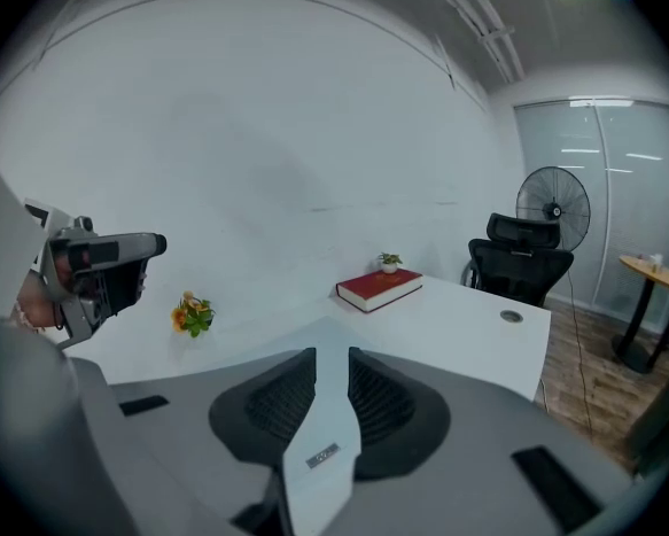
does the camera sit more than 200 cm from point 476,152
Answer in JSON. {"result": false}
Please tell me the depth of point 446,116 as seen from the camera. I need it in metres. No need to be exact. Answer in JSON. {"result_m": 0.76}
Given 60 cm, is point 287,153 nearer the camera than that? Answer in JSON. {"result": true}
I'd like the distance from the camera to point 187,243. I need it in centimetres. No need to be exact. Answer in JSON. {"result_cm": 38}
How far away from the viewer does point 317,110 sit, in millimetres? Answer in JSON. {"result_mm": 450}
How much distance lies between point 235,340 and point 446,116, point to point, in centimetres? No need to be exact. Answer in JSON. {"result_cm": 155}
